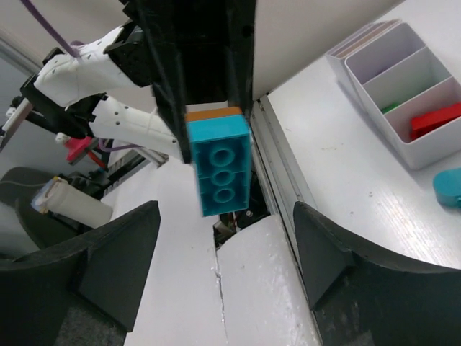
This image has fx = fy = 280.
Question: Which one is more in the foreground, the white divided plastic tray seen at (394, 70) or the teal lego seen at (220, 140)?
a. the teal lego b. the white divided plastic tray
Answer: a. the teal lego

